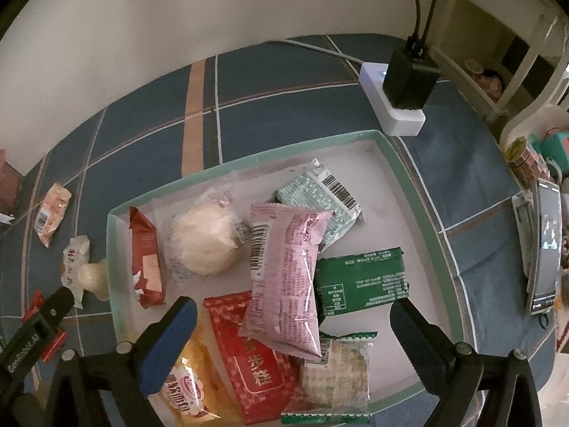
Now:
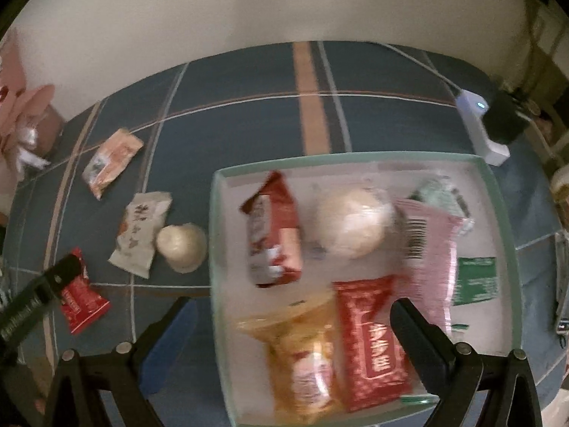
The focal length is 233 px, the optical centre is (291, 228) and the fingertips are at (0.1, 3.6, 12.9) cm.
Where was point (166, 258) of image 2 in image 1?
[88, 291]
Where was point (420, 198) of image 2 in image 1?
[279, 199]
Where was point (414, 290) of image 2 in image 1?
[254, 305]
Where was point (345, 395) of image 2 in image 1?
[238, 408]
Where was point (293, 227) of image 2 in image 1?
[152, 253]
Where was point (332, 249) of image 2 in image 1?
[188, 268]
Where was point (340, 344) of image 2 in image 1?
[220, 358]
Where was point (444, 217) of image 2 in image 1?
[291, 216]
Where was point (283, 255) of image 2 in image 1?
[143, 279]
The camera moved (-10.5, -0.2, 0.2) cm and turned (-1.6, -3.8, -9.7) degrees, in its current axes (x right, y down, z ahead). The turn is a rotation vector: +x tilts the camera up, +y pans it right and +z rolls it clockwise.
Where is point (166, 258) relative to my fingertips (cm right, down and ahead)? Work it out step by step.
Match in image 1: (88, 291)
Lens distortion: too large to triangulate
Depth by eye: about 20.8 cm
Right of the camera: about -12.5 cm
Down from the camera: about 3.0 cm
From the fingertips = (right, down, depth) - fingertips = (-12.5, 3.0, 20.8) - (0.1, 3.6, 12.9) = (-12.6, -0.6, 7.9) cm
Would the fingertips close on that exact spot? no
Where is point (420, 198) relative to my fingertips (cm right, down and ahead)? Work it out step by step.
Match in image 1: (279, 199)
Lens distortion: too large to triangulate
Depth by eye: about 17.9 cm
Right of the camera: about 11.2 cm
Down from the camera: about -2.6 cm
From the fingertips = (right, down, depth) - fingertips = (11.2, -2.6, 17.9) - (0.1, 3.6, 12.9) = (11.1, -6.2, 5.0) cm
Would the fingertips close on that exact spot? no
